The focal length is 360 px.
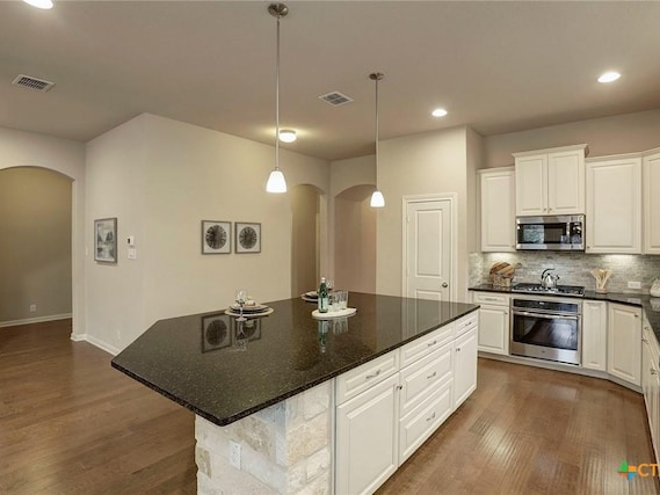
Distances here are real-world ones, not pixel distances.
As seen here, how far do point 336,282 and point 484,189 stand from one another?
3.36m

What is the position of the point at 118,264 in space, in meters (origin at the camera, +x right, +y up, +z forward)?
(-2.68, -0.22, 4.73)

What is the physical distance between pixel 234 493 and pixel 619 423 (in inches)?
120

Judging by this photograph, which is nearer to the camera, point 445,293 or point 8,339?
point 445,293

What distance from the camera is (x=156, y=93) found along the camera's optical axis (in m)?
3.67

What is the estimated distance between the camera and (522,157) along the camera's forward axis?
4.38m

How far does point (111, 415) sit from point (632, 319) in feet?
15.9

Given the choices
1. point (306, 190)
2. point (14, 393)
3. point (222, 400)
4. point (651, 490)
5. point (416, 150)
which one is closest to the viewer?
point (222, 400)

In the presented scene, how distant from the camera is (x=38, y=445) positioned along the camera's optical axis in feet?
8.93

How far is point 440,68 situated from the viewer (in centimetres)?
303

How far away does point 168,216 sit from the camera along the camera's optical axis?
14.7 feet

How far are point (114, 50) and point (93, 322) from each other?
4.05 meters

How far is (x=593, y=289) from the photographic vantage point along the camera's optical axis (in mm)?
4283

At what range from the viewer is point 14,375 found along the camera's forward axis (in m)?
4.17

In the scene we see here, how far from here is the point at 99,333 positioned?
17.2 feet

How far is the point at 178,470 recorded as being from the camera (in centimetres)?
240

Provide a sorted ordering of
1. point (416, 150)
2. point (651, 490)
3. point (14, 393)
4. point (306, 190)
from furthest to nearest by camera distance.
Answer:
1. point (306, 190)
2. point (416, 150)
3. point (14, 393)
4. point (651, 490)

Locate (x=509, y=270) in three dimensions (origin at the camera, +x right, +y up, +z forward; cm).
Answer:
(234, -30, 464)

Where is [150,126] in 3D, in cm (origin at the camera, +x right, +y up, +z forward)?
(-208, 140, 430)

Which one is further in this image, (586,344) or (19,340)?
(19,340)

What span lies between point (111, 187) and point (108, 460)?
11.6ft

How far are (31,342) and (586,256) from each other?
7.70 meters
